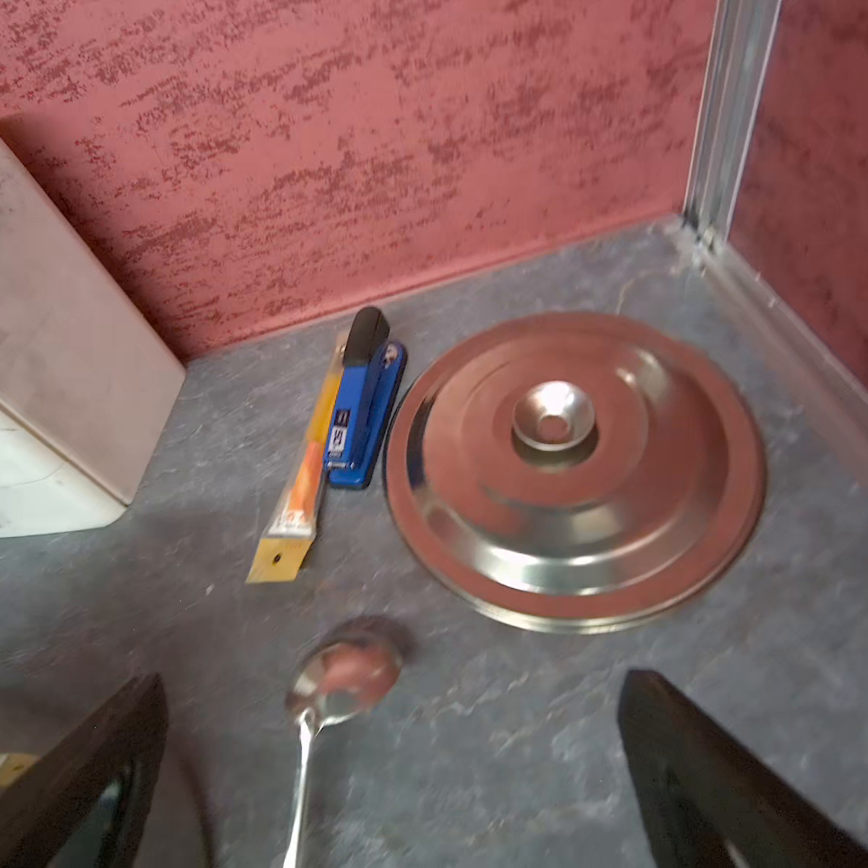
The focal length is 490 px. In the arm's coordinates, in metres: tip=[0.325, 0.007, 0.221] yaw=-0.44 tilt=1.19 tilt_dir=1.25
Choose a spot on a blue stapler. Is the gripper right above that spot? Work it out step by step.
Blue stapler: at (372, 359)
Going straight down, the gripper lands at: (510, 807)
Offset right in the image ≈ -0.066 m
Offset up in the image ≈ 0.285 m
Image right, in the arm's axes = (cos(yaw), sin(yaw)) = (cos(-0.44), sin(-0.44)) = (0.905, -0.426)
Image up, in the arm's axes = (-sin(yaw), cos(yaw)) = (0.426, 0.905)
Move = offset right × image right + offset up × image up = -0.066 × (0.905, -0.426) + 0.285 × (0.426, 0.905) = (0.062, 0.286) m
New position = tip + move = (0.325, 0.007) + (0.062, 0.286) = (0.387, 0.293) m
Distance to move = √(0.062² + 0.286²) = 0.293 m
Lined up (within 0.02 m)? 0.293 ≥ 0.02, so no
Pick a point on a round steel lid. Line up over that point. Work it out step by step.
Round steel lid: at (575, 462)
Going straight down, the gripper lands at: (510, 807)
Offset right in the image ≈ 0.074 m
Offset up in the image ≈ 0.179 m
Image right, in the arm's axes = (cos(yaw), sin(yaw)) = (cos(-0.44), sin(-0.44)) = (0.905, -0.426)
Image up, in the arm's axes = (-sin(yaw), cos(yaw)) = (0.426, 0.905)
Move = offset right × image right + offset up × image up = 0.074 × (0.905, -0.426) + 0.179 × (0.426, 0.905) = (0.143, 0.130) m
New position = tip + move = (0.325, 0.007) + (0.143, 0.130) = (0.468, 0.137) m
Distance to move = √(0.143² + 0.130²) = 0.193 m
Lined up before moving (within 0.02 m)? 0.193 ≥ 0.02, so no
